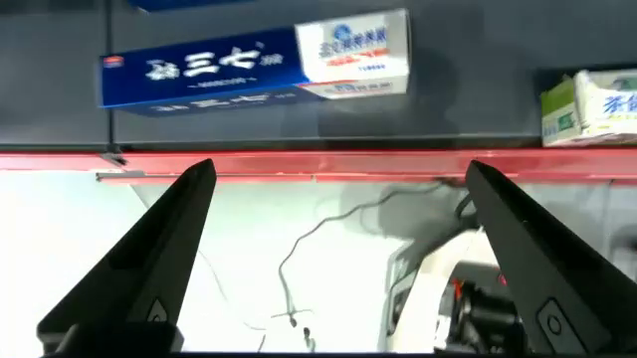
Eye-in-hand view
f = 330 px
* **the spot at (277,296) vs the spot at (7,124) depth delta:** 0.847 m
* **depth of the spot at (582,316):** 0.069 m
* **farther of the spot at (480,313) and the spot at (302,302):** The spot at (302,302)
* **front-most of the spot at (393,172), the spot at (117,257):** The spot at (117,257)
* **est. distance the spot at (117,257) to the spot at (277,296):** 1.171 m
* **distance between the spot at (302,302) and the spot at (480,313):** 0.586 m
